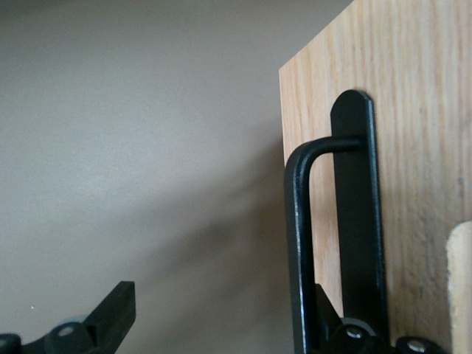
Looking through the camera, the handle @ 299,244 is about twelve centimetres away.
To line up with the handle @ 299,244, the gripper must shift right.
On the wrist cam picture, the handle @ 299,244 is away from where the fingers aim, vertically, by three centimetres up.
